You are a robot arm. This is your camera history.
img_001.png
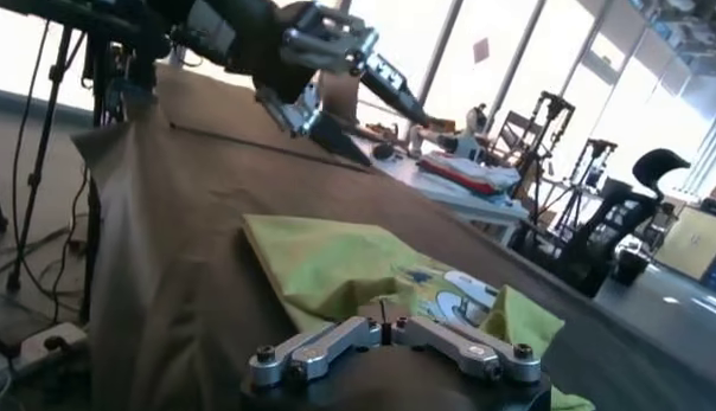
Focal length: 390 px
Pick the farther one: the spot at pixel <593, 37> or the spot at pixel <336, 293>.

the spot at pixel <593, 37>

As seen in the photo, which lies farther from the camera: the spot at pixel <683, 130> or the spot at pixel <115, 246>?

the spot at pixel <683, 130>

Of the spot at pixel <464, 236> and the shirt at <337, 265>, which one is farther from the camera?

the spot at pixel <464, 236>

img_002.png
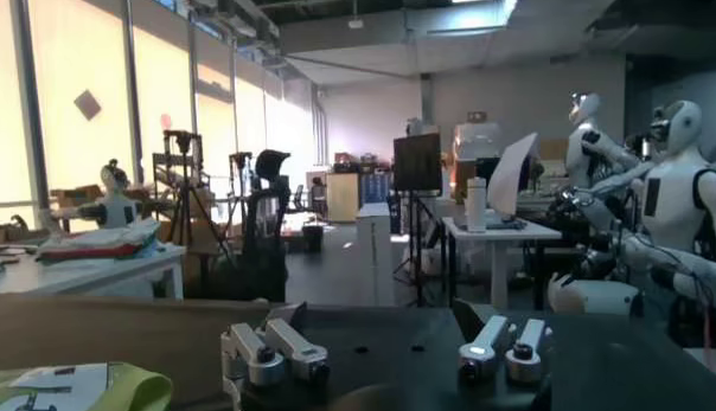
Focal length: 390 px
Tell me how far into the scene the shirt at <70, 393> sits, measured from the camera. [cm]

~35.4 centimetres

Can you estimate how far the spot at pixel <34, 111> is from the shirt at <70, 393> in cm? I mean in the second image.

~491.2 centimetres

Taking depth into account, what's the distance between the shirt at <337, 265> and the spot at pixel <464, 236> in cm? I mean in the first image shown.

~39.7 centimetres

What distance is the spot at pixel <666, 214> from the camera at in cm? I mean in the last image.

~152.5 centimetres

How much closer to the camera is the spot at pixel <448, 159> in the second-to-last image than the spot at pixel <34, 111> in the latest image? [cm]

273.5 centimetres

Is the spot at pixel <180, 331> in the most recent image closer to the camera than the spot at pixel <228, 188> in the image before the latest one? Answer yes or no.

no

